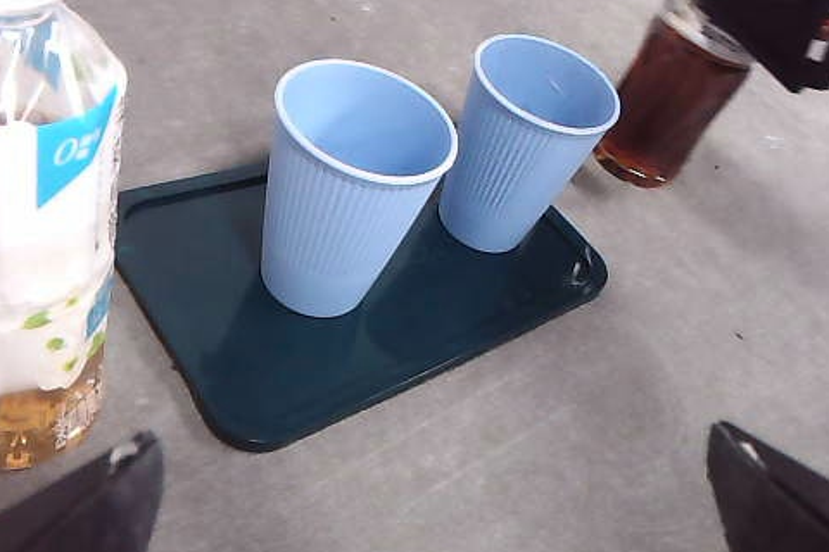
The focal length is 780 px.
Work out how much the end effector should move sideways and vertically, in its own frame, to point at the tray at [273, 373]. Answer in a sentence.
To line the gripper up with the tray at [273, 373] in its own frame, it should move 78 millimeters to the left and 107 millimeters down.

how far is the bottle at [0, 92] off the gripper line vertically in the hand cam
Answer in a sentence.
Aligning the fingers with the bottle at [0, 92], as seen in the wrist camera, takes a vertical move of 42 millimeters up.

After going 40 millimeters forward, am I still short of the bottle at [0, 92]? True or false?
true

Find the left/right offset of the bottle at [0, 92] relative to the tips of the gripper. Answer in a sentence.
The side offset from the fingertips to the bottle at [0, 92] works out to 108 millimeters to the left.

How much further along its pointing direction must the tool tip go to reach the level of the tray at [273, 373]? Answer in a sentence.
The tray at [273, 373] lies ahead of the gripper tips, along the gripper axis, by 220 millimeters.

